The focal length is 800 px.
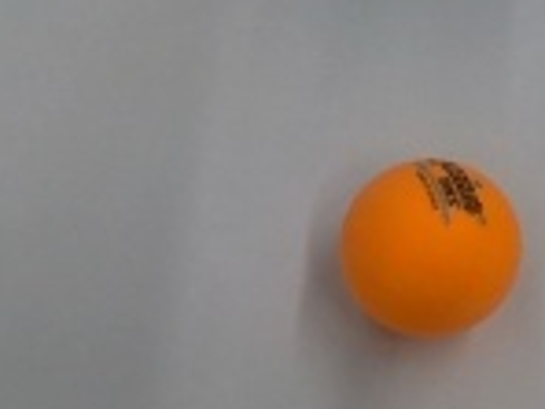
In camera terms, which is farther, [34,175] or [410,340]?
[34,175]

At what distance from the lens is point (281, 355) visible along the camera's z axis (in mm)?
200

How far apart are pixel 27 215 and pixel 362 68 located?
103 mm

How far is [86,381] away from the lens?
20.2 centimetres

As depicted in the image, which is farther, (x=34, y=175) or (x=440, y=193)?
(x=34, y=175)

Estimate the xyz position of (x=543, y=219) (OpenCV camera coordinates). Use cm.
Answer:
(6.9, 0.4, 20.7)

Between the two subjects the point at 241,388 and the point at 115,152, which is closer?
the point at 241,388

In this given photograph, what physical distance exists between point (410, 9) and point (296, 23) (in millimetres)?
33

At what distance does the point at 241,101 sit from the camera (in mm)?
230

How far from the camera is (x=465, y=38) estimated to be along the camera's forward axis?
231mm

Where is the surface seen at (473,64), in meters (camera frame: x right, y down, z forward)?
(0.055, -0.038, 0.227)

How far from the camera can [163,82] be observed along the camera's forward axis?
0.24 meters

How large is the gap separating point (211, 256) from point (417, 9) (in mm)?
93

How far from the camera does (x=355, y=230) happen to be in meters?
0.18

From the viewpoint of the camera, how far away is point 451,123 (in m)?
0.22

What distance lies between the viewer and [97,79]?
0.24 metres

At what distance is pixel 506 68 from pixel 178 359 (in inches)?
4.67
